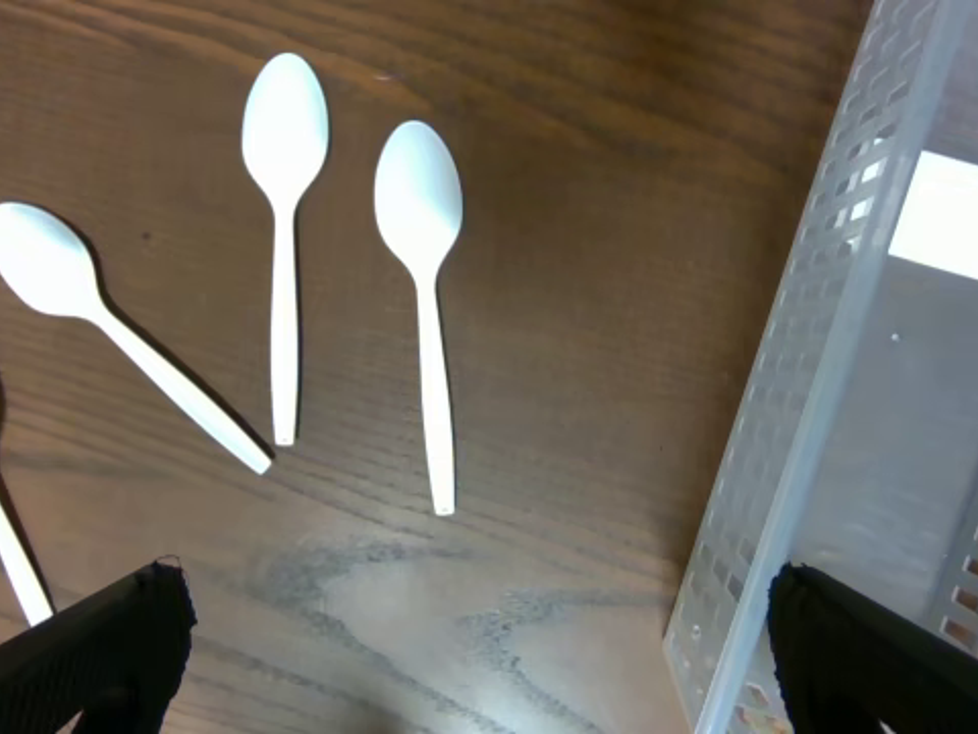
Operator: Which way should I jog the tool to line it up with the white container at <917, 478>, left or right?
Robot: I'm going with right.
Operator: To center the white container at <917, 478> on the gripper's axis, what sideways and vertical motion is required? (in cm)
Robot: Move the gripper 19.0 cm to the right and 9.3 cm down.
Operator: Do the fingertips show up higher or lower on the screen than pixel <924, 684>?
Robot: The fingertips are higher in the frame.
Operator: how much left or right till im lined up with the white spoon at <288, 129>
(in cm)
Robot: Close to 7.8 cm to the left.
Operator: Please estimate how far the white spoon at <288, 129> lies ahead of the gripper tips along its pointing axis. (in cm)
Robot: The white spoon at <288, 129>: 22.6 cm.
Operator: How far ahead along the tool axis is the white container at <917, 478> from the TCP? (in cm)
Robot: 16.0 cm more.
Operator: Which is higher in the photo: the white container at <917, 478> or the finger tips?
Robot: In the photo, the white container at <917, 478> appears higher than the finger tips.
